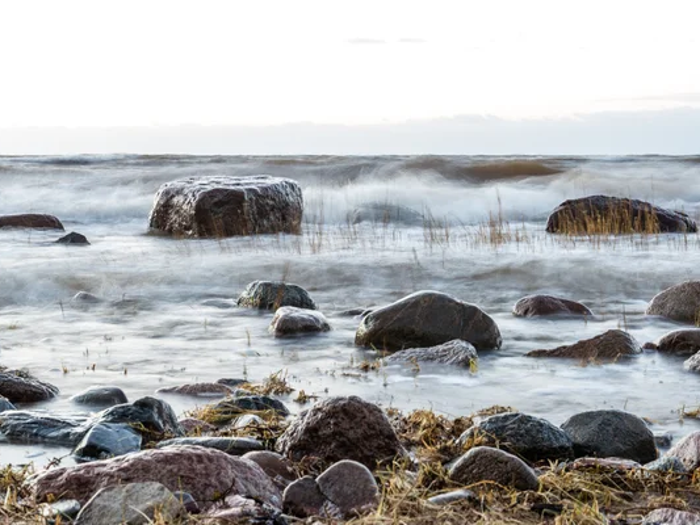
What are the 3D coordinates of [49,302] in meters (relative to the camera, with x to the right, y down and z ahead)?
(-3.00, 0.40, 9.50)

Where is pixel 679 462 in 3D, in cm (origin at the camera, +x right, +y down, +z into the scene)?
(131, 79, 377)

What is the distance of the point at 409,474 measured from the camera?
3.68 metres

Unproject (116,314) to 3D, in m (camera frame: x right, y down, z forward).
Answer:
(-2.13, 0.47, 8.69)

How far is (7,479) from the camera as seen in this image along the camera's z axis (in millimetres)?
3540

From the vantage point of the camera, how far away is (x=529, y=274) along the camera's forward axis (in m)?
10.8

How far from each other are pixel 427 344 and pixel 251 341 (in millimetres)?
1359

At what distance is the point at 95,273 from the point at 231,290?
177 cm

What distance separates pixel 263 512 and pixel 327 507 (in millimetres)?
258

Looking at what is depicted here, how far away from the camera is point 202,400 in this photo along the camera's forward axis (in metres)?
5.22

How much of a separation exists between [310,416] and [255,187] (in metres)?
11.3

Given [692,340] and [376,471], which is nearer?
[376,471]

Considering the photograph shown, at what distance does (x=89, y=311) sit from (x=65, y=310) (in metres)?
0.27

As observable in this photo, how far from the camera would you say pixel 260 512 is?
3.09 meters

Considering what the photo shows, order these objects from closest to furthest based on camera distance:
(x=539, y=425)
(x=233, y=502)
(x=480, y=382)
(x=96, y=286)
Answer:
(x=233, y=502), (x=539, y=425), (x=480, y=382), (x=96, y=286)

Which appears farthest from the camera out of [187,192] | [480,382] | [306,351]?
[187,192]

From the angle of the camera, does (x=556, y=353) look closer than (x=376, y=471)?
No

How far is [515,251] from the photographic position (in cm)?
1221

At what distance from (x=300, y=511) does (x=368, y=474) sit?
28cm

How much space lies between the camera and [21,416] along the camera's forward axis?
4.42 m

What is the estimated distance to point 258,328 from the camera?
7733mm

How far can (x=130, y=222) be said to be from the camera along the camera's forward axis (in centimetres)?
2047
